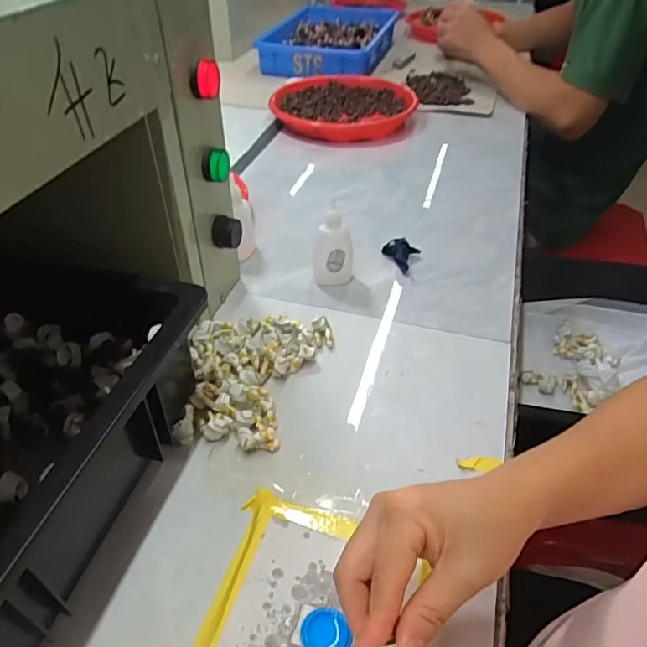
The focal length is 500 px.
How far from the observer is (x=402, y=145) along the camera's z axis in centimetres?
88.9

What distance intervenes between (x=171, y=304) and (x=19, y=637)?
0.763ft

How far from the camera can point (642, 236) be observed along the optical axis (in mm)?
1282

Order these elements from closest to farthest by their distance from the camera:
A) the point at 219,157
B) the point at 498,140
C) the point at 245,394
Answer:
the point at 245,394
the point at 219,157
the point at 498,140

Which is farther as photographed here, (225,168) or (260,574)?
(225,168)

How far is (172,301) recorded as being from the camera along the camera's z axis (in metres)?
0.377

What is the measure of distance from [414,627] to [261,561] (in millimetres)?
122

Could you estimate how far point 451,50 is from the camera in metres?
1.147

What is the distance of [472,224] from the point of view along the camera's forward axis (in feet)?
2.213

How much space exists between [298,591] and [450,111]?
0.924 m

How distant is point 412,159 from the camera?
2.768 ft

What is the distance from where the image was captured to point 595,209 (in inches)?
44.19

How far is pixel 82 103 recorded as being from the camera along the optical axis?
0.967ft

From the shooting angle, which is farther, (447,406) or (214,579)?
(447,406)

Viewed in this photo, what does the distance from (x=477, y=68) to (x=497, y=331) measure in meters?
0.849

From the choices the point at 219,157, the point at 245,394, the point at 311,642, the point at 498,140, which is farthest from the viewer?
the point at 498,140

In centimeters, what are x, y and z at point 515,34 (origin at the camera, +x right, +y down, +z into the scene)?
(44.8, -66.8, 127.6)

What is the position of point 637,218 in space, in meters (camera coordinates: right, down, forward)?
(0.746, -0.242, 1.258)

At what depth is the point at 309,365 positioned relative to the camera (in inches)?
18.37

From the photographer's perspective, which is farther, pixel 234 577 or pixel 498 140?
pixel 498 140

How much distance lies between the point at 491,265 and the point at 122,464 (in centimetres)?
45.3

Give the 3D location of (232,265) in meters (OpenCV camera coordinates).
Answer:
(-0.101, -0.061, 0.563)

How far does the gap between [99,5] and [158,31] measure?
0.062m
